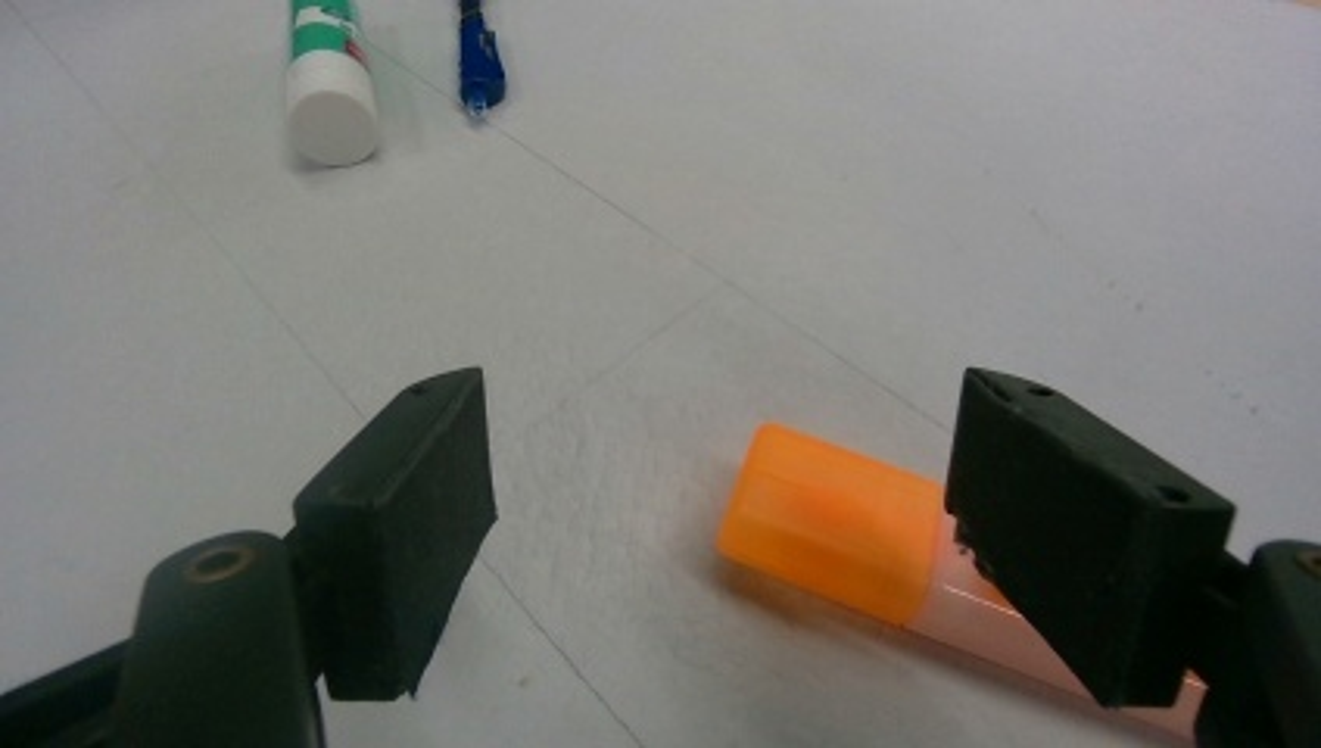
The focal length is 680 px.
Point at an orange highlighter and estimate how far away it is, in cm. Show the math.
Location: (836, 522)
Opposite edges: (895, 626), (943, 507)
Apparent size = √((943 - 895)² + (626 - 507)²) = 128 px
Real size ≈ 2.3 cm
Distance = focal length × real size / apparent size = 680 × 2.3 / 128 = 12.2 cm
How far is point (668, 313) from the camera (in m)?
0.176
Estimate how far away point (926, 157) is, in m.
0.220
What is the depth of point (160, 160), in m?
0.217
